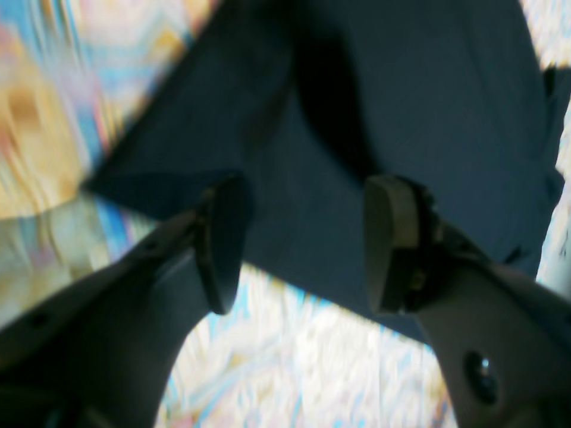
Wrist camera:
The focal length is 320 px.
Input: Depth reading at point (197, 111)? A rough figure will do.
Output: It's 6 inches away.
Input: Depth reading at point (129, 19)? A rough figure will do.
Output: It's 5 inches away.
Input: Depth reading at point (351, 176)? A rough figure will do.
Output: It's 8 inches away.
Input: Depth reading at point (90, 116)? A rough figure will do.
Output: It's 5 inches away.
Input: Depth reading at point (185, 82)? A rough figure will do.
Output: It's 6 inches away.
